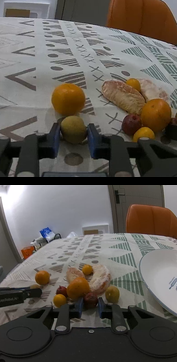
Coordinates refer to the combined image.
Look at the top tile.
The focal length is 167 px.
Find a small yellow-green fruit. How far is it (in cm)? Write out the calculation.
Pixel: (73, 132)
Edge pixels: (70, 116), (77, 144)
Apparent size = √((77 - 70)² + (144 - 116)²) = 29 px
Physical size ≈ 2.7 cm
Depth = focal length · physical size / apparent size = 167 · 2.7 / 29 = 15.5 cm
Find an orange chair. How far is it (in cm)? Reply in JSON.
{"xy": [142, 14], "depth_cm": 75.6}
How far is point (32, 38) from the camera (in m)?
0.337
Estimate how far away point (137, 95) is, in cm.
22.0
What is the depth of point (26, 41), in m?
0.317
